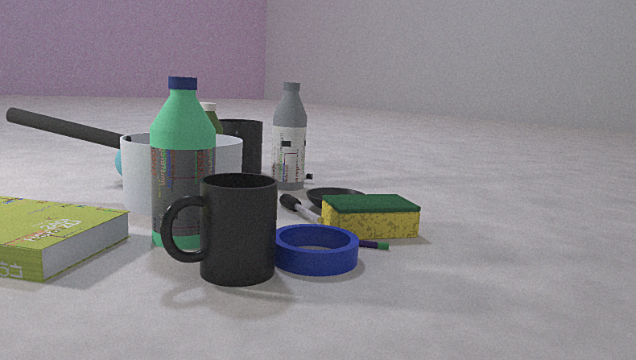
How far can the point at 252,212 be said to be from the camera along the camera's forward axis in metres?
0.395

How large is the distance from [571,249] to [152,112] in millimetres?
2154

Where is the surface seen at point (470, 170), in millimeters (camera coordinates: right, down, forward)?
(371, -23, 1107)

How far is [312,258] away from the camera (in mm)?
434

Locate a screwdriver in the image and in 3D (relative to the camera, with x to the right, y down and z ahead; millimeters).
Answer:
[297,207], at (-29, 39, 639)

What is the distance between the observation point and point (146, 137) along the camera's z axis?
69.8 cm

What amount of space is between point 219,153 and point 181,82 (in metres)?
0.149

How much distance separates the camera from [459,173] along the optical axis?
105.3 centimetres

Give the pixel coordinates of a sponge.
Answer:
(372, 215)

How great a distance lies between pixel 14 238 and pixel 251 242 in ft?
0.705

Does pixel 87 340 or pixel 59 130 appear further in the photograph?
pixel 59 130

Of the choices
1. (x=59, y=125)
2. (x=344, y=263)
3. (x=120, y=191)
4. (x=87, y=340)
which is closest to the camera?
(x=87, y=340)

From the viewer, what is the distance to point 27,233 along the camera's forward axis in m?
0.421

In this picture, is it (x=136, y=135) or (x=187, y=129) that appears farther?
(x=136, y=135)

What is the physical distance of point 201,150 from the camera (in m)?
0.476

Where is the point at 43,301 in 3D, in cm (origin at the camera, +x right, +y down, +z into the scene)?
(-21.9, 9.7, 36.0)

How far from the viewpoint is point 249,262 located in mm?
404

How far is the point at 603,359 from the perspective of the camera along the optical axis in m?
0.326

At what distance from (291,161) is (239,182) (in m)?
0.323

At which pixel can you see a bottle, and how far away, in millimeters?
(180,159), 467 millimeters
